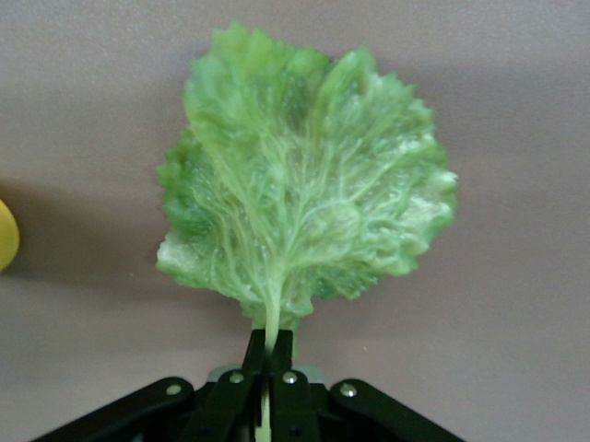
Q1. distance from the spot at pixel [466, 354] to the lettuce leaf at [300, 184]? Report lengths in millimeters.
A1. 140 mm

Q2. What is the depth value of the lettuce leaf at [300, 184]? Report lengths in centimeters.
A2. 12.9 cm

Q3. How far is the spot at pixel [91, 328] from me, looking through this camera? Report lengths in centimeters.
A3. 17.3 cm

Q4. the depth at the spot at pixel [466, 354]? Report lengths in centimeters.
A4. 19.3 cm

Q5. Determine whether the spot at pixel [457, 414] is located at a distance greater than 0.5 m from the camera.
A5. nope

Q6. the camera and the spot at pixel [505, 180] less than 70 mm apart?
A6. nope

